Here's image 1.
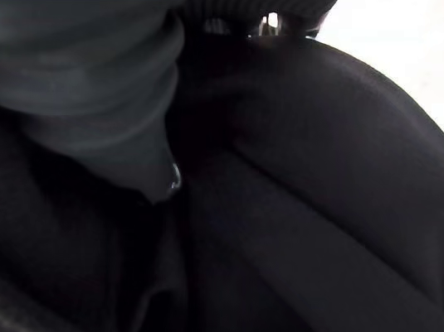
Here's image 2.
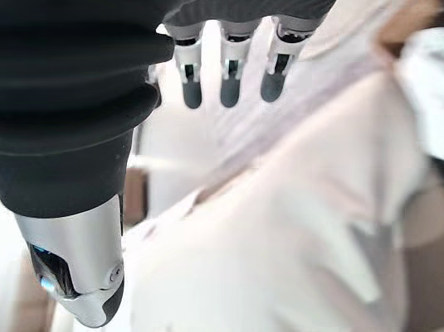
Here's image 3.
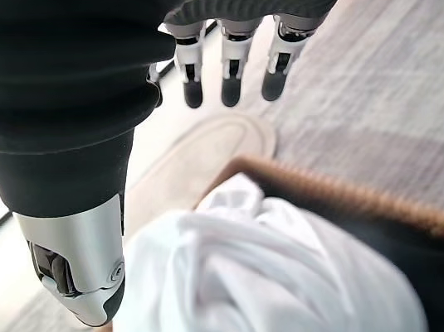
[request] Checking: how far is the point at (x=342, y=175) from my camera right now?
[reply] The depth of the point at (x=342, y=175) is 54.6 centimetres.
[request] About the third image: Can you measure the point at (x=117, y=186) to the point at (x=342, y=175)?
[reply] The estimated distance from the point at (x=342, y=175) to the point at (x=117, y=186) is 55.0 centimetres.
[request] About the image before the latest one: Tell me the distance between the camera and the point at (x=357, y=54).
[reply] The camera is separated from the point at (x=357, y=54) by 76.5 centimetres.
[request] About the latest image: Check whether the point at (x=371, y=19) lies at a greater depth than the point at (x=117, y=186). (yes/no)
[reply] Yes
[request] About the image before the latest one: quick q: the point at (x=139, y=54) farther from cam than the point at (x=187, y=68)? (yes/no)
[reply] No
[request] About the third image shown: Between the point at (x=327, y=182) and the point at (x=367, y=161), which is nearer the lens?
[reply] Of the point at (x=367, y=161) and the point at (x=327, y=182), the camera is closer to the point at (x=327, y=182).
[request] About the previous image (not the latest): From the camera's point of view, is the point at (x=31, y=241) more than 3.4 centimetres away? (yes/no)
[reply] Yes
